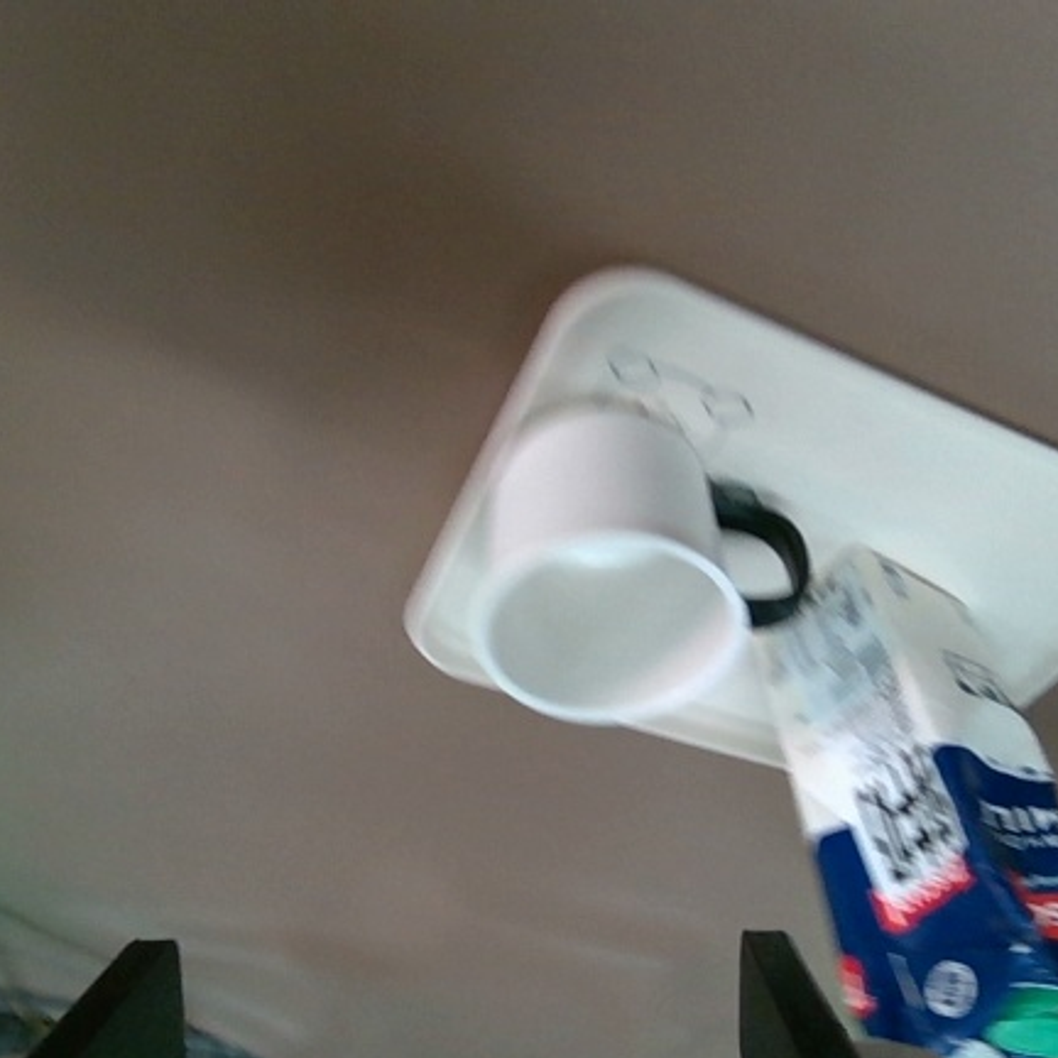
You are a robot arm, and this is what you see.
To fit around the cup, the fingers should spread 4 inches.
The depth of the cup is 16 inches.
